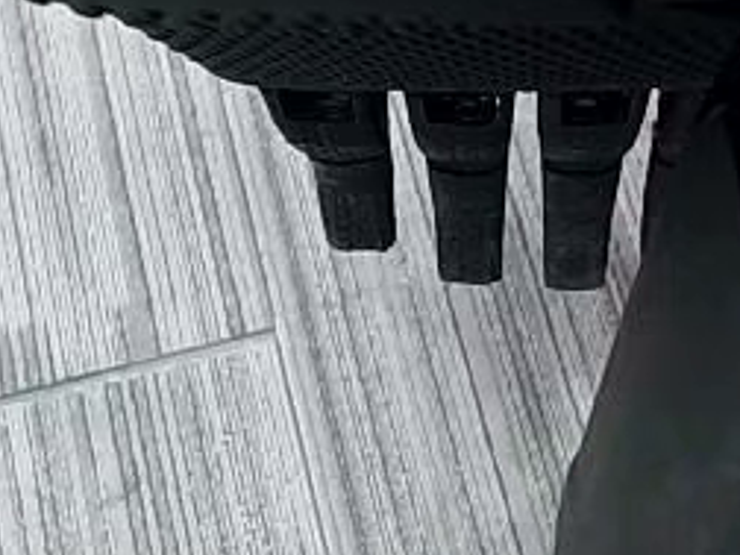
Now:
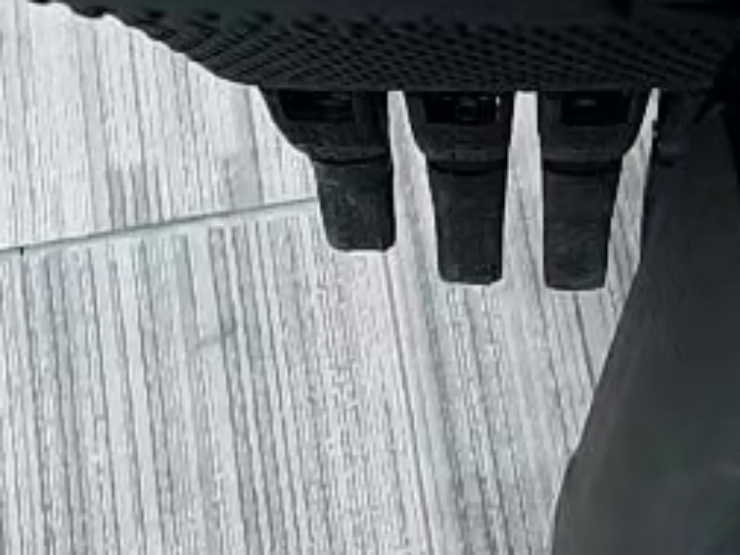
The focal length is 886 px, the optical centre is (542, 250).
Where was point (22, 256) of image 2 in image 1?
out of view
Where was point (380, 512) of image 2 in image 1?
out of view
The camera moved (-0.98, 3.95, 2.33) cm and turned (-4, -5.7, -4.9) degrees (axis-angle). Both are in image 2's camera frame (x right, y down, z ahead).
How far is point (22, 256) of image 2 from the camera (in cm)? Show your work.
In image 1: out of view, so can't triangulate
Depth by eye ≈ 61.4 cm
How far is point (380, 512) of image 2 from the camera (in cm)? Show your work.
In image 1: out of view, so can't triangulate
Depth by eye ≈ 57.4 cm
